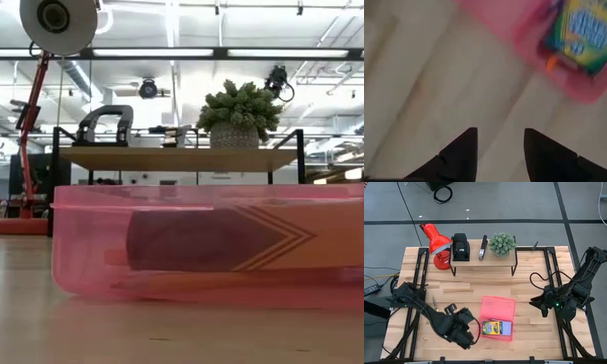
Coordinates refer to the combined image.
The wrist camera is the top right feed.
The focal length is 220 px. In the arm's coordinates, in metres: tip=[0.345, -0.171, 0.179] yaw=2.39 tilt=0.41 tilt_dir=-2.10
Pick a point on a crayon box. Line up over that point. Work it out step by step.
Crayon box: at (598, 24)
Spot straight below the gripper: (504, 122)
Offset right in the image ≈ 0.106 m
Offset up in the image ≈ 0.113 m
Image right, in the arm's axes = (cos(yaw), sin(yaw)) = (cos(2.39), sin(2.39)) = (-0.731, 0.683)
Image up, in the arm's axes = (-sin(yaw), cos(yaw)) = (-0.683, -0.731)
Move = offset right × image right + offset up × image up = 0.106 × (-0.731, 0.683) + 0.113 × (-0.683, -0.731) = (-0.155, -0.010) m
New position = tip + move = (0.345, -0.171) + (-0.155, -0.010) = (0.190, -0.181) m
Distance to move = √((-0.155)² + (-0.010)²) = 0.155 m
Already lined up (within 0.02 m)? 0.155 ≥ 0.02, so no
